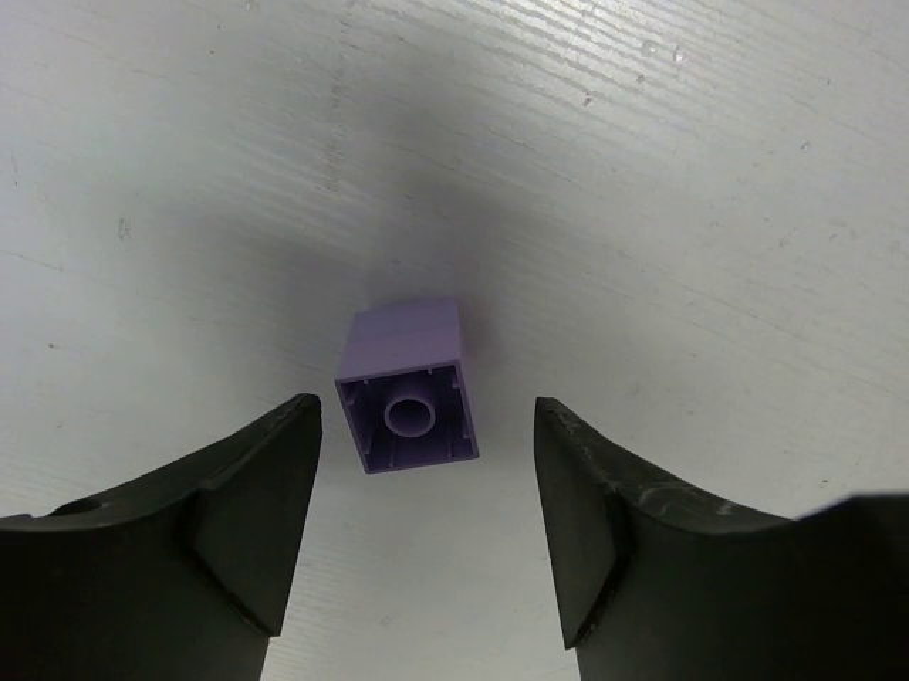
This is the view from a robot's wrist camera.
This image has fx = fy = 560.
how wide the small purple lego at (399,382) is?
3.1 centimeters.

the depth at the small purple lego at (399,382)?
14.6 centimeters.

